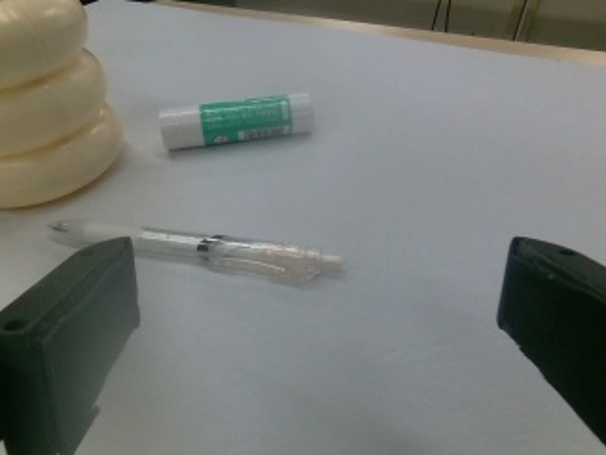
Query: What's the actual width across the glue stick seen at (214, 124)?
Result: Probably around 2.4cm.
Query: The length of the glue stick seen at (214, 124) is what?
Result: It comes to about 9.3cm.
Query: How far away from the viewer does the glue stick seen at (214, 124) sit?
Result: It's roughly 25.4cm from the lens.
